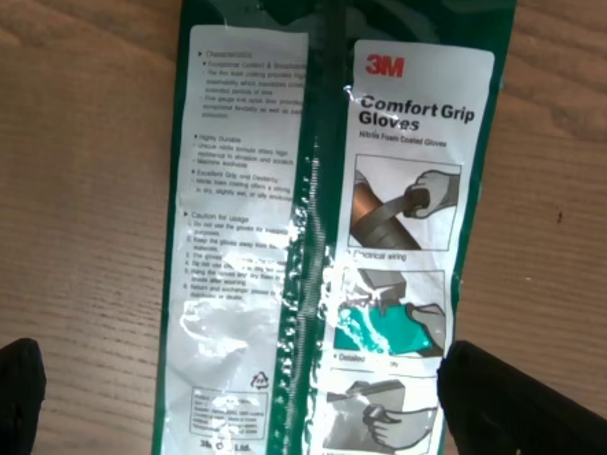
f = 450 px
**Question:** how far left or right do the fingers have to go to be in line with the green glove packet seen at (400, 167)
**Answer:** 6.8 centimetres to the right.

**Question:** Forward distance along the gripper's pointing direction, fingertips to the green glove packet seen at (400, 167)?
**Answer:** Approximately 10.5 centimetres.

**Question:** For the gripper to line up with the green glove packet seen at (400, 167), what vertical move in the tool frame is needed?
**Answer:** 0.6 centimetres up.

